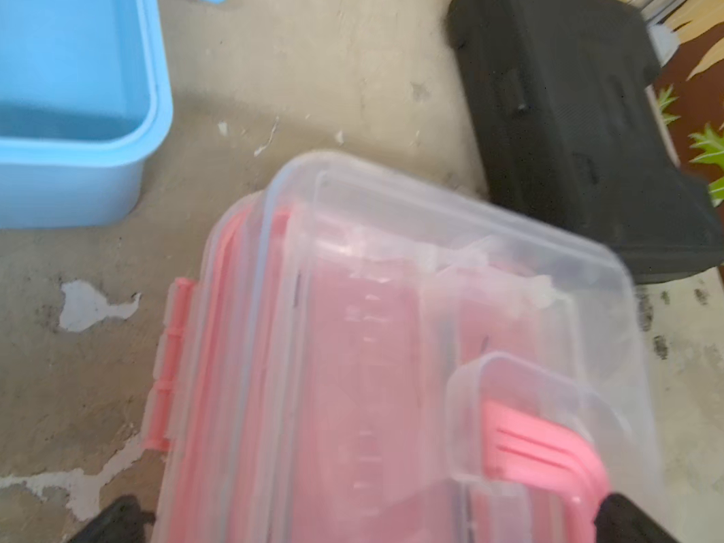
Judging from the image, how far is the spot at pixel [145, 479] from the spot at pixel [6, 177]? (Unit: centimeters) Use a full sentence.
The segment joining the spot at pixel [145, 479] and the spot at pixel [6, 177] has a length of 12 centimetres.
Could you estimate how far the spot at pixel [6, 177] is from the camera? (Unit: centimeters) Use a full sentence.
From the lens, the spot at pixel [6, 177] is about 15 centimetres away.
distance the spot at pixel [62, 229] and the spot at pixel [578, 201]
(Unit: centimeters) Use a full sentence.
From the spot at pixel [62, 229] to the spot at pixel [578, 201] it is 28 centimetres.
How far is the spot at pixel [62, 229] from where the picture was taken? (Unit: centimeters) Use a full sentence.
Along the camera's viewing axis, the spot at pixel [62, 229] is 20 centimetres out.
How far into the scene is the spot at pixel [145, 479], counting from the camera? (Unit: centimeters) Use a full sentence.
The spot at pixel [145, 479] is at a depth of 19 centimetres.
